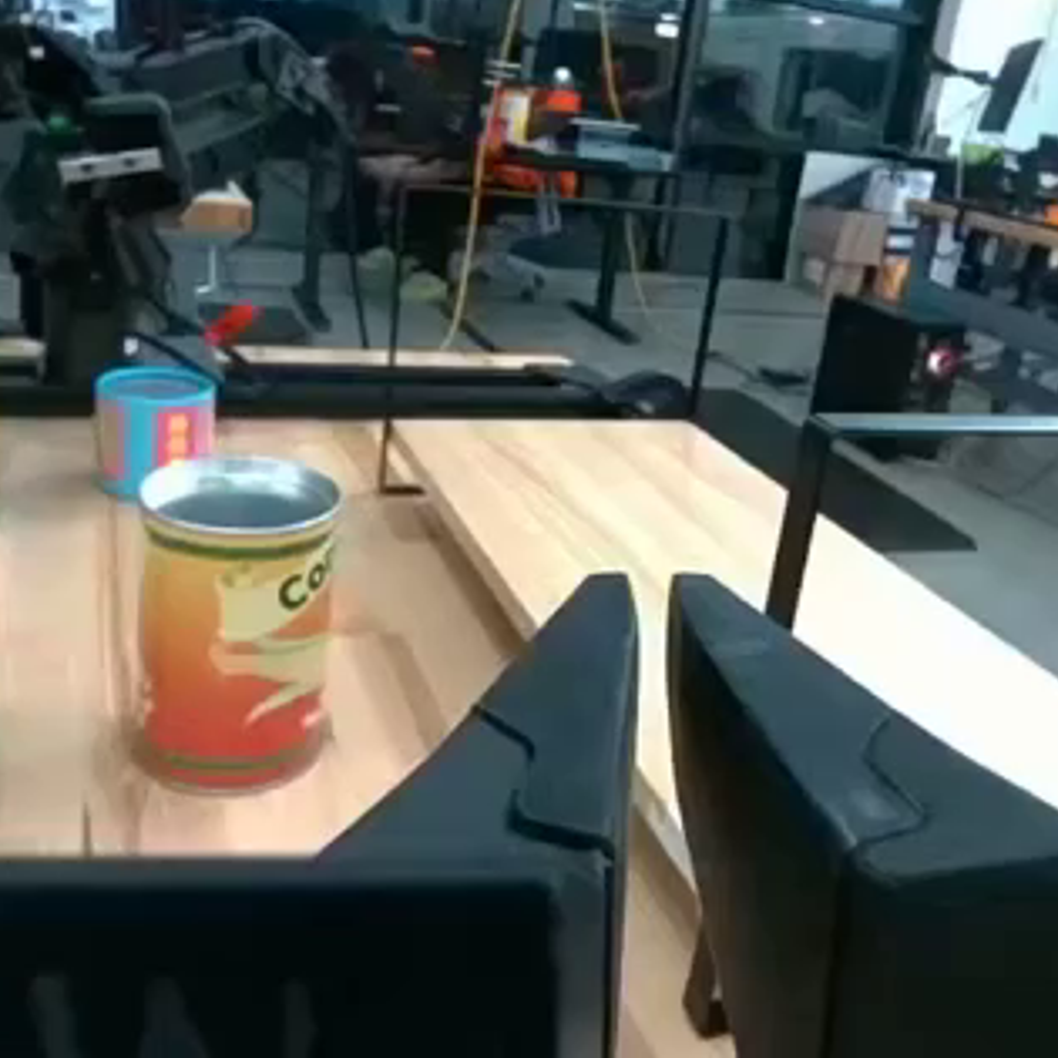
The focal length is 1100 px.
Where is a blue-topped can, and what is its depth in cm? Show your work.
Pixel: (152, 401)
Edges: (99, 433), (213, 433)
Span in the image = 213 − 99 = 114 px
Real span ≈ 5.8 cm
Distance from the camera = focal length × real span ÷ span in the image = 1100 × 5.8 ÷ 114 = 56.0 cm
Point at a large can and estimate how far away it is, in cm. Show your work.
Pixel: (233, 508)
Edges: (237, 788), (242, 459)
Span in the image = √((242 − 237)² + (788 − 459)²) = 329 px
Real span ≈ 11.2 cm
Distance from the camera = focal length × real span ÷ span in the image = 1100 × 11.2 ÷ 329 = 37.4 cm
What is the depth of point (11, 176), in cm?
52.2
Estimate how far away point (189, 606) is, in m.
0.346
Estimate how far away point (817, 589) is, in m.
0.487
